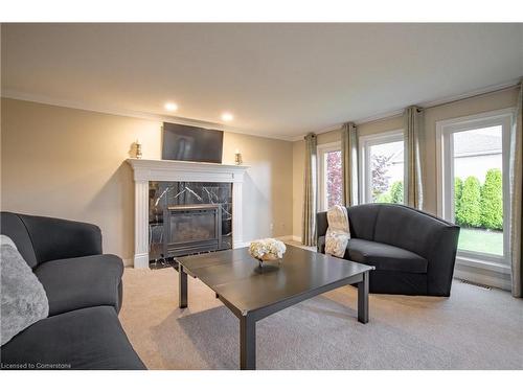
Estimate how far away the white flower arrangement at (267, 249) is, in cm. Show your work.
Edges: (248, 249), (286, 249)
True span ≈ 32.0 cm
Span in pixels = 286 - 248 = 38 px
Focal length ≈ 240 px
Depth = focal length × true span / span in pixels = 240 × 32.0 / 38 = 202.1 cm
